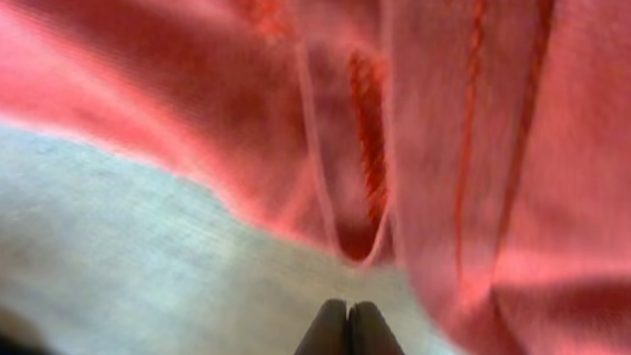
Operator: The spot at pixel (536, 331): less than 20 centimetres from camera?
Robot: Yes.
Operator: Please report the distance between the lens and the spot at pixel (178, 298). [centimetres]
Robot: Around 15.5 centimetres.
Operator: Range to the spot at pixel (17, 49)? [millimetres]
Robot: 109 millimetres.
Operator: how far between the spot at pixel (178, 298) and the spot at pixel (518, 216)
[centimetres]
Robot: I get 11.8 centimetres.
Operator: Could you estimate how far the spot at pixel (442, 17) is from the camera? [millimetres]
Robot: Its depth is about 60 millimetres.
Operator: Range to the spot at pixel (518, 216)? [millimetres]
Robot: 72 millimetres from the camera.
